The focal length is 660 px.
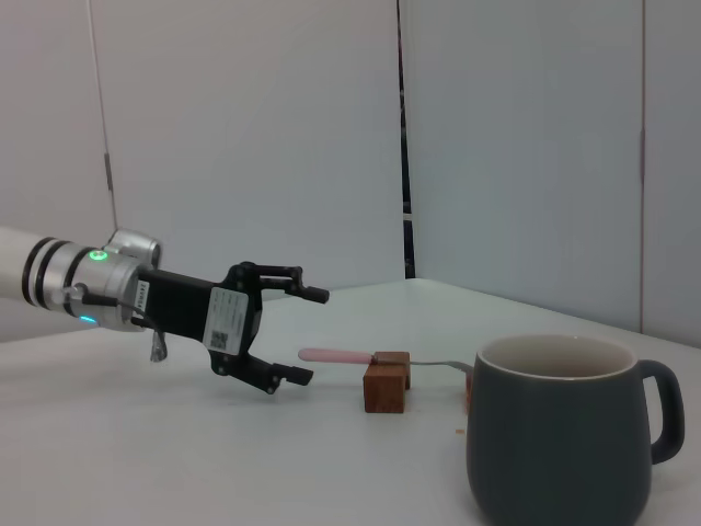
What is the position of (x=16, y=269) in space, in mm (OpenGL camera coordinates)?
(-268, -4, -527)

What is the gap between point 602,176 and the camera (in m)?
0.692

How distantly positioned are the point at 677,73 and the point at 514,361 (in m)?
0.378

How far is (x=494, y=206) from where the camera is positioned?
846 millimetres

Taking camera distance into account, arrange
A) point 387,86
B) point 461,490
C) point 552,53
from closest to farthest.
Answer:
point 461,490, point 552,53, point 387,86

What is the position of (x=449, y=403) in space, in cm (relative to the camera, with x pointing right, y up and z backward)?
(7.2, -11.0, -52.3)

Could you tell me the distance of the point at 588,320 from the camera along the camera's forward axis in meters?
0.743

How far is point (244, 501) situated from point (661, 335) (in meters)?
0.463

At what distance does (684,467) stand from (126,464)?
0.355 metres

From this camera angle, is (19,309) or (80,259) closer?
(80,259)

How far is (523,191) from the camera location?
0.797 metres

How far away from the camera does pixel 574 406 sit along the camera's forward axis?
0.306 metres

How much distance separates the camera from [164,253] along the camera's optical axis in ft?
2.818

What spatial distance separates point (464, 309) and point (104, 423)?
0.450 meters

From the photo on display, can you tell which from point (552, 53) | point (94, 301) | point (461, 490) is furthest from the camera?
point (552, 53)

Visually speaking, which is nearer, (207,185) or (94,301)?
(94,301)

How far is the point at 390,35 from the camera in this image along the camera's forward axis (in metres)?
0.947

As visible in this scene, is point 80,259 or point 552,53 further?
point 552,53

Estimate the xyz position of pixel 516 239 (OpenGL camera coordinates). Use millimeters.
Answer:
(196, 30, -822)

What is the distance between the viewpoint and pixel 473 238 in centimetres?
89.5

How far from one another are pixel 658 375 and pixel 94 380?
0.484 m

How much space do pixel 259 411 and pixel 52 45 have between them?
517 millimetres

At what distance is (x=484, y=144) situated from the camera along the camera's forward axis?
33.13 inches
